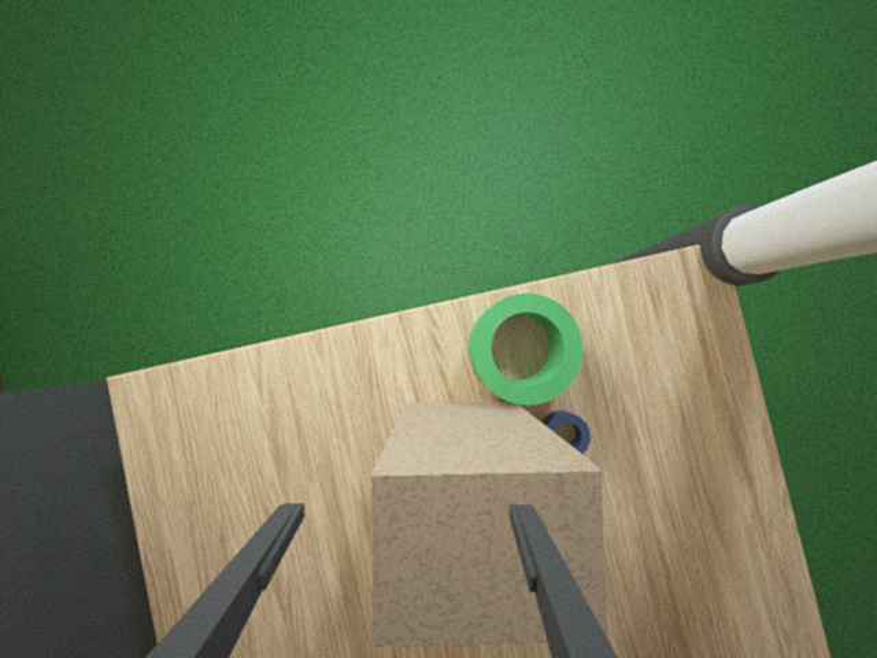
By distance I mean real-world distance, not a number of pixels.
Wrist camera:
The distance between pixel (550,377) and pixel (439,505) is 8.3 inches.
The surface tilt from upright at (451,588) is 90°.
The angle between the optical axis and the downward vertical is 2°.
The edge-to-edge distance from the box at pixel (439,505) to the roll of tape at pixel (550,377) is 0.2 inches.
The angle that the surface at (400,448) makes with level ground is 90°.
